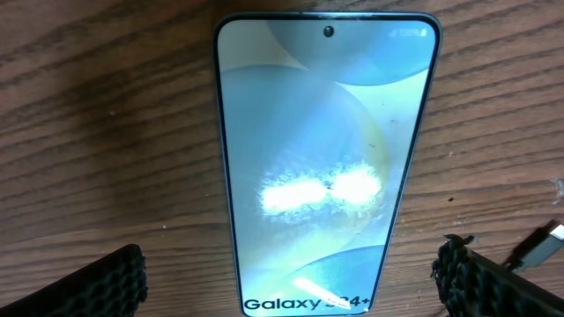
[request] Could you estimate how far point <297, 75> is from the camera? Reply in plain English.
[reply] Somewhere near 97 mm.
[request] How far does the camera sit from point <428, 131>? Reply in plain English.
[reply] Its depth is about 120 mm.
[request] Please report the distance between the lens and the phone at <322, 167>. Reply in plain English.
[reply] I'd say 116 mm.
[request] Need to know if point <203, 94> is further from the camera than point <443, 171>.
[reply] No.
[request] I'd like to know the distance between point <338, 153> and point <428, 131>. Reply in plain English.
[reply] Roughly 41 mm in a straight line.
